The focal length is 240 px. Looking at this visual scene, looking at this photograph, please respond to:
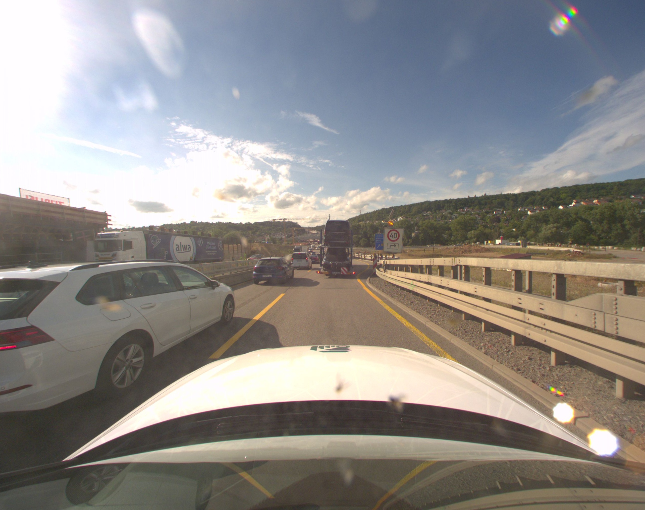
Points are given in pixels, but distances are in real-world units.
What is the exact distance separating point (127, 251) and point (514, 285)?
85.2 feet

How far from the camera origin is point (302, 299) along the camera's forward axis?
8512 millimetres

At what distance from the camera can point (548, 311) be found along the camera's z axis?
2878mm

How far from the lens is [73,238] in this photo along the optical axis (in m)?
26.0

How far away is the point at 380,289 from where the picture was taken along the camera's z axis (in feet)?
33.0

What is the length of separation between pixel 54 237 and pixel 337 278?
27071 mm

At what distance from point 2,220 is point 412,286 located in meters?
29.3

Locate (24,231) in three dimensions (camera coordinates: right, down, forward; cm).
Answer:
(-2504, -180, 1996)

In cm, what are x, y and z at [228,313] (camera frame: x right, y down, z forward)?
(-220, 132, 541)

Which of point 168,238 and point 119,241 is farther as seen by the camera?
point 168,238

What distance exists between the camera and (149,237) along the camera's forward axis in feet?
74.6

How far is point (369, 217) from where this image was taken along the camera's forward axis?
16085 millimetres

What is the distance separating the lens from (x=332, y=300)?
8.10 meters

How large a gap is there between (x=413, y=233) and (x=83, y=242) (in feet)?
101

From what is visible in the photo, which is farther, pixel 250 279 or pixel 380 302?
pixel 250 279

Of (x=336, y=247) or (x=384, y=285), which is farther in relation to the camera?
(x=336, y=247)

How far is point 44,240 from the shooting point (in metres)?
22.9

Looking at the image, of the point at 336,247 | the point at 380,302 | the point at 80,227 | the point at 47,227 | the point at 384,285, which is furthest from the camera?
the point at 80,227

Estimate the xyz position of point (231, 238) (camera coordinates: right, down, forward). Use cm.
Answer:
(-2416, -382, 6128)

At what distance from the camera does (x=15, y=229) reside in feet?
63.6

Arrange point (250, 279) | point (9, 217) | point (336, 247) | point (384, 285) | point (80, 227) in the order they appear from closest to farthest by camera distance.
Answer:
1. point (384, 285)
2. point (250, 279)
3. point (336, 247)
4. point (9, 217)
5. point (80, 227)

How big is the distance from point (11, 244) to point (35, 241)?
1566 mm

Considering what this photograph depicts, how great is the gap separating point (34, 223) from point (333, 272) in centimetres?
2516
